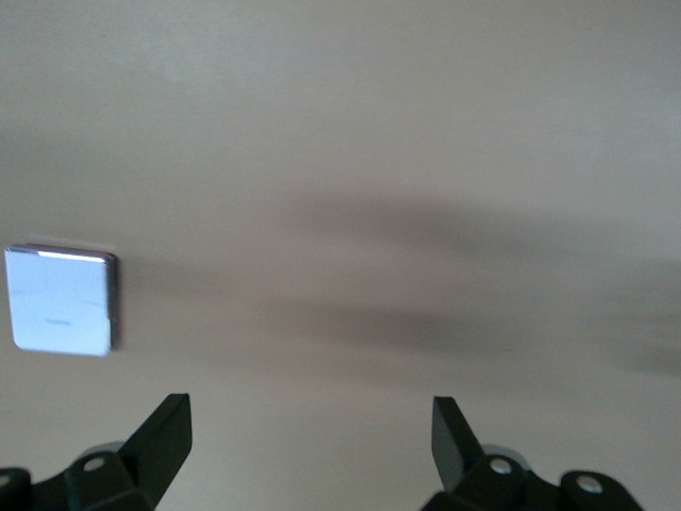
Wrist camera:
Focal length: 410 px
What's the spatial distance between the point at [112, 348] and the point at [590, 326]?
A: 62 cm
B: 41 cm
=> B
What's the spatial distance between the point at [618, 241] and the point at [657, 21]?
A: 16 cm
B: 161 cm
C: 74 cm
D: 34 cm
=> A
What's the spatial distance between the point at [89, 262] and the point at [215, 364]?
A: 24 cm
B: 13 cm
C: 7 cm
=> B
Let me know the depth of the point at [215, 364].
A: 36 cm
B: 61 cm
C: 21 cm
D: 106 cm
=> A
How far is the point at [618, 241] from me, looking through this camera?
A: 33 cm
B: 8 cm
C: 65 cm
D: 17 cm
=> A
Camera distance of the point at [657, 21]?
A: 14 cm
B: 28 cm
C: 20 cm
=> B
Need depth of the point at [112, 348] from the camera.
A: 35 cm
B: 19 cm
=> A
